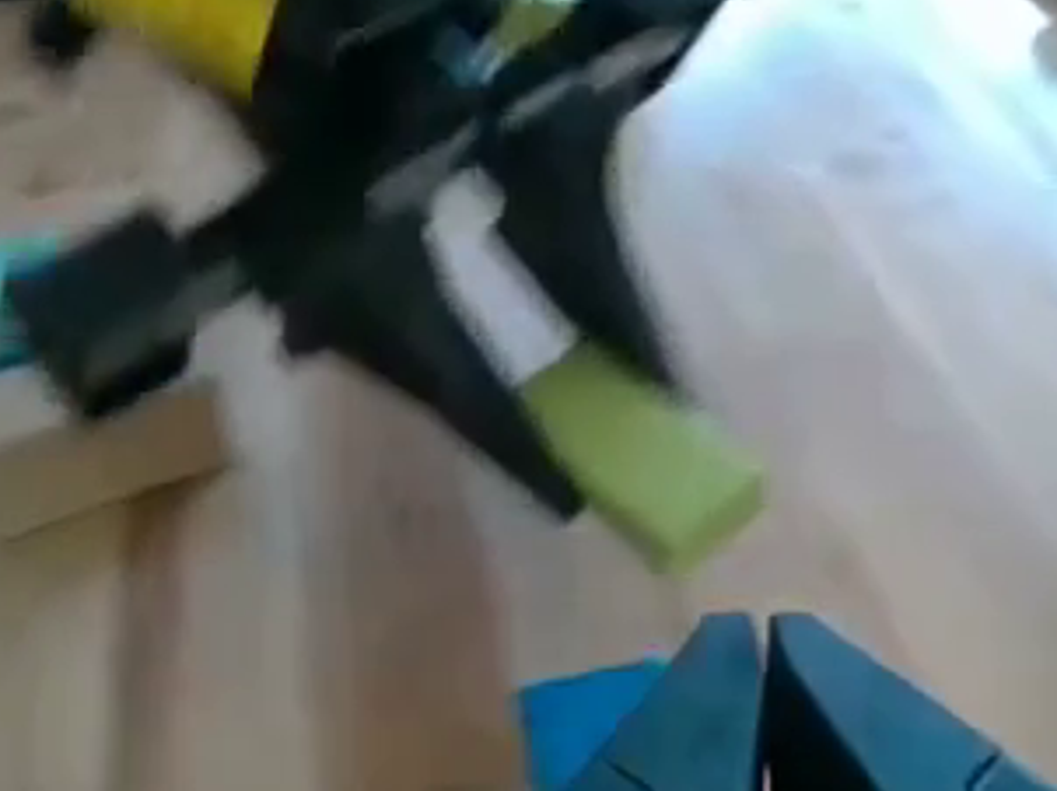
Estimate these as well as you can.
How wide do my fingers need to spread to hold the green block at [663, 474] (meters)? Round it. Return JSON.
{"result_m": 0.03}

Could you figure out which of the blue block at [579, 708] and the green block at [663, 474] is farther away? Return JSON.
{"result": "green block"}

